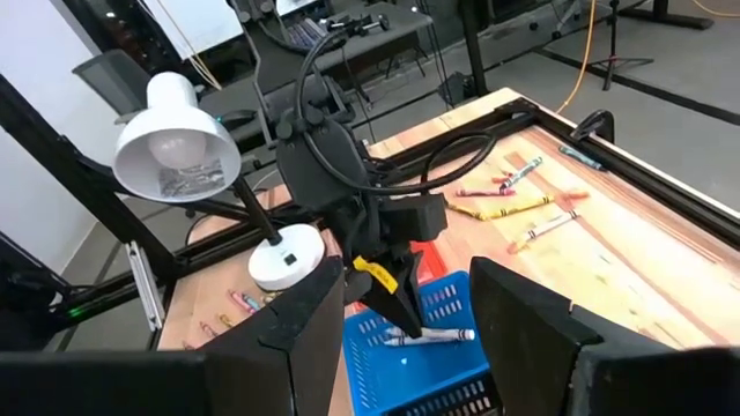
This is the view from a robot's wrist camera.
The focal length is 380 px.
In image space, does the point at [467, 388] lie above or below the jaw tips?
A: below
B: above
A
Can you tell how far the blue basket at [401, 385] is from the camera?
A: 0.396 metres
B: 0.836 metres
A
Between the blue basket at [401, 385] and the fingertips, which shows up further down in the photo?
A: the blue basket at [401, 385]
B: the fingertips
A
